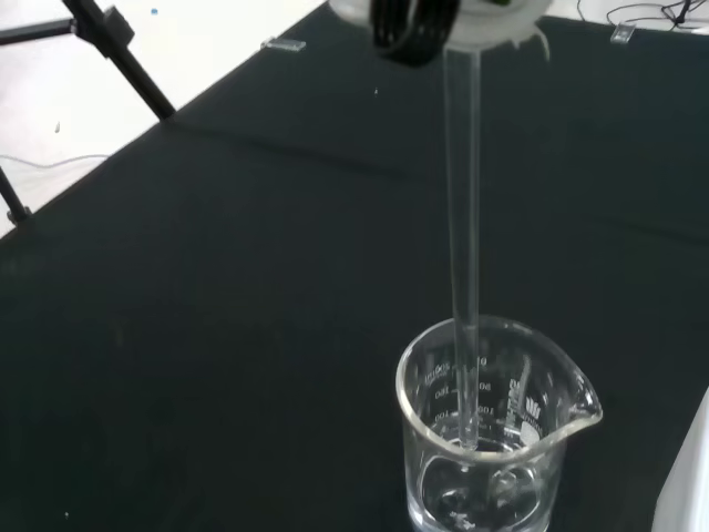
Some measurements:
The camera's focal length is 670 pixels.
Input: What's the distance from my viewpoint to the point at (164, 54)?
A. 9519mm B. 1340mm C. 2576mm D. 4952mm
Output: C
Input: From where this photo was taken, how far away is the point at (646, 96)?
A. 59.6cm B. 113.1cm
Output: A
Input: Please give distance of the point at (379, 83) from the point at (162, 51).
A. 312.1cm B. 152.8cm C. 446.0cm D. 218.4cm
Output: D
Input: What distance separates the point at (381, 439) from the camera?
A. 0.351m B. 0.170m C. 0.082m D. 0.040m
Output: A
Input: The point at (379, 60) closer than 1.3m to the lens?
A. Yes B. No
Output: A
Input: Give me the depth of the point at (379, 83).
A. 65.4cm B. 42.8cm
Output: A
